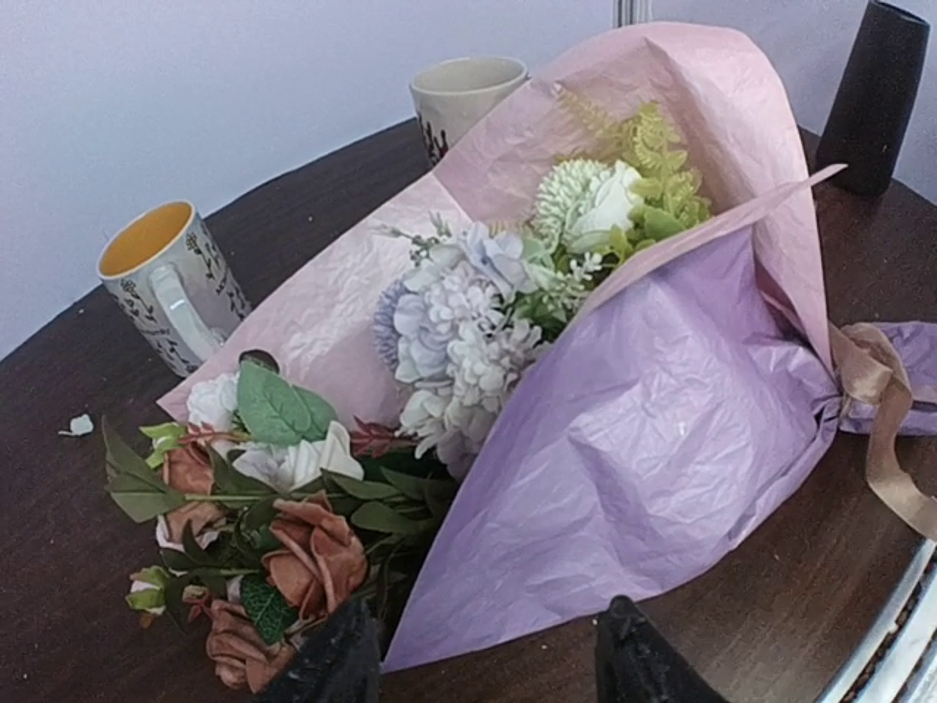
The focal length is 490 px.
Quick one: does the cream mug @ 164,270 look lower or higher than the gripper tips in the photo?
higher

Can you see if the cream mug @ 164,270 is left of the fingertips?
yes

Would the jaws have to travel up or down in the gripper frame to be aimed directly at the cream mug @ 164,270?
up

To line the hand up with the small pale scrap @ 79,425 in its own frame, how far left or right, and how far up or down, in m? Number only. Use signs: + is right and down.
(-0.354, 0.097)

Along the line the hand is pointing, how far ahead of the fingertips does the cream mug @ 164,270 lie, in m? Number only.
0.208

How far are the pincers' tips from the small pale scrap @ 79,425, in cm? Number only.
42.5

